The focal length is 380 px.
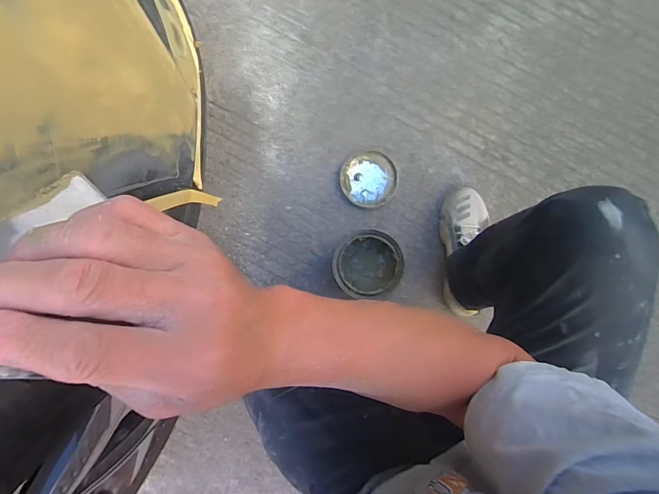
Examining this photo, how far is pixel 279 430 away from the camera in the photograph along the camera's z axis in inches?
22.34

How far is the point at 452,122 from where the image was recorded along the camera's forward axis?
0.790m

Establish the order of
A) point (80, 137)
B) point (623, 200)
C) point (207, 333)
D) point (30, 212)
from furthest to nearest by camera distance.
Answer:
point (623, 200), point (80, 137), point (30, 212), point (207, 333)

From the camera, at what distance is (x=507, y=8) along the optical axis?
0.814m

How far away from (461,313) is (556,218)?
0.429m

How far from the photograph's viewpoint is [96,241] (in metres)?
0.147

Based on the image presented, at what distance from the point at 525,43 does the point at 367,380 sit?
2.651 feet

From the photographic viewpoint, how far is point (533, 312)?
1.294 feet

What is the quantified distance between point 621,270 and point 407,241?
0.473 m

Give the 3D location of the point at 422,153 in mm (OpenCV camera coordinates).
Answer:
(194, -193, 791)

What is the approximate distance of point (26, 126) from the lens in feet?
0.610

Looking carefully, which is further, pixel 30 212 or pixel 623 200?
pixel 623 200

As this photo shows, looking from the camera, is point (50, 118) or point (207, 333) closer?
point (207, 333)

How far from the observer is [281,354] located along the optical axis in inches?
8.35

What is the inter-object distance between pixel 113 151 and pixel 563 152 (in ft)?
2.687

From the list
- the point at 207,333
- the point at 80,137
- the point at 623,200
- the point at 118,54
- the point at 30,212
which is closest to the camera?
the point at 207,333

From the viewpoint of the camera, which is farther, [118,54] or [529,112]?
[529,112]

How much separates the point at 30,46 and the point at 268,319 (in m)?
0.175

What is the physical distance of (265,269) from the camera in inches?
32.07

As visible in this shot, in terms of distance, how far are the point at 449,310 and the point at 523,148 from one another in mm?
372

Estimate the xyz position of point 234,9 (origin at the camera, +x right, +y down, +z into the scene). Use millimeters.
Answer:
(-202, -506, 827)

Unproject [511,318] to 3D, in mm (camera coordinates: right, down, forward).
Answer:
(202, 80, 416)

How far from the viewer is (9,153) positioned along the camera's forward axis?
18.0 centimetres
